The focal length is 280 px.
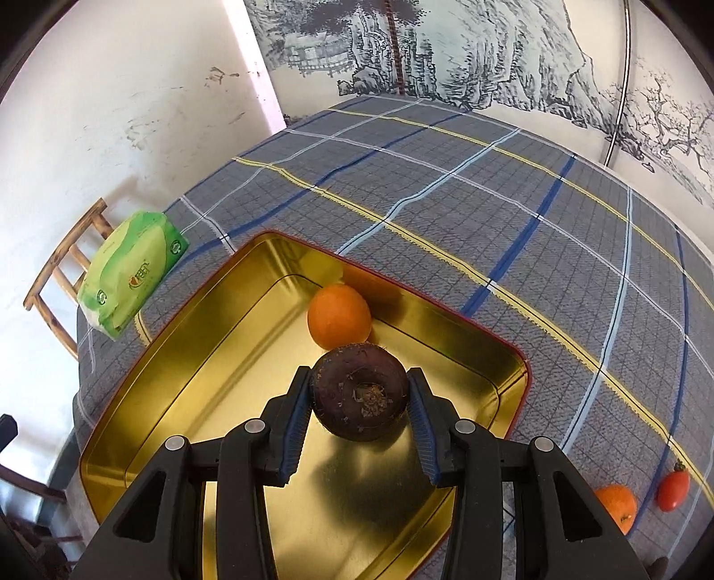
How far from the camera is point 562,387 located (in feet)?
0.423

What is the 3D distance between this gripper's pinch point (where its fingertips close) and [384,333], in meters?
0.045

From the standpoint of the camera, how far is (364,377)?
10.3 centimetres

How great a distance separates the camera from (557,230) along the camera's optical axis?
19.8 cm

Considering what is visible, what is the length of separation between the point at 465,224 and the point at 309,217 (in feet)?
0.464

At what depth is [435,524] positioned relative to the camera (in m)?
0.101

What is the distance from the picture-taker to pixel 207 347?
170 mm

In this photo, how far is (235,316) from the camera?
0.181 m

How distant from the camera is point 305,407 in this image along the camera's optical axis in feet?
0.325

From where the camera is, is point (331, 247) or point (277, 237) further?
point (331, 247)

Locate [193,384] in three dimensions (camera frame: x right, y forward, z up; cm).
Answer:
(-11.7, 16.5, -5.8)

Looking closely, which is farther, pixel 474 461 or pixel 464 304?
pixel 464 304

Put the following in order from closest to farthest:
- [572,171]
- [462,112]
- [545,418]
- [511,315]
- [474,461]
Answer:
[474,461]
[545,418]
[511,315]
[572,171]
[462,112]

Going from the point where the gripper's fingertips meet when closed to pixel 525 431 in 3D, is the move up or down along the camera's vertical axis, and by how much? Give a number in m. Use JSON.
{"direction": "down", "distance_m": 0.036}

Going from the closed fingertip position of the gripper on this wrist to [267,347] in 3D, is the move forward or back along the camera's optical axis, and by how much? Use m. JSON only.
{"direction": "forward", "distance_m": 0.048}

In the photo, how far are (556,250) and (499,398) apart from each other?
14.3 centimetres

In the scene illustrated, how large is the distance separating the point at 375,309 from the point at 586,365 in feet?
0.487

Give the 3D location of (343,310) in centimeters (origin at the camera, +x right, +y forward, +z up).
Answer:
(-0.8, 14.5, -0.4)

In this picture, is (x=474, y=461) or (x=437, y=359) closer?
(x=474, y=461)

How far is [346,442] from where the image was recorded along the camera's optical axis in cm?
13.7

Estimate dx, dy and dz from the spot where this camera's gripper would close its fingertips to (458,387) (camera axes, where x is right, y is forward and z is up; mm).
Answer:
(55, 13, -11)

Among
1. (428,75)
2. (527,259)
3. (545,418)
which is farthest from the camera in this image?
(428,75)

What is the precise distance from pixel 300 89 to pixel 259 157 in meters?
0.535

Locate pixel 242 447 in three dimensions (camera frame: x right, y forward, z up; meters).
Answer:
(-0.033, 0.066, -0.041)

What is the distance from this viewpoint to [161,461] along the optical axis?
52 mm

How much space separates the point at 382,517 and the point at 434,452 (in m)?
0.081

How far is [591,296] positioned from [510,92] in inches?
18.94
